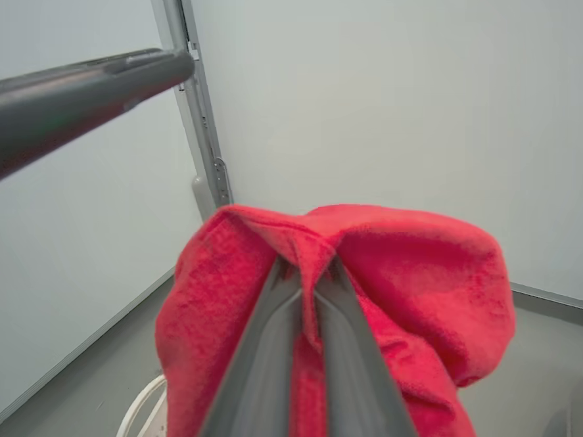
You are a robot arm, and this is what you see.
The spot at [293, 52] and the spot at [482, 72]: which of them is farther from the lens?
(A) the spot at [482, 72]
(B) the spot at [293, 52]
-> (B)
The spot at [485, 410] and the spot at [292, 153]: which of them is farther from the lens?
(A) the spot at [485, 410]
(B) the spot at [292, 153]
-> (B)
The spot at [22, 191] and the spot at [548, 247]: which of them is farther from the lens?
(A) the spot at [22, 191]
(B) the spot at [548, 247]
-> (B)
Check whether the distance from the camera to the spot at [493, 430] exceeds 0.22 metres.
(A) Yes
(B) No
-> (A)
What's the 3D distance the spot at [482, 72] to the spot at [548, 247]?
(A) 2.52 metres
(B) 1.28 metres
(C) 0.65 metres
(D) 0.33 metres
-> (D)
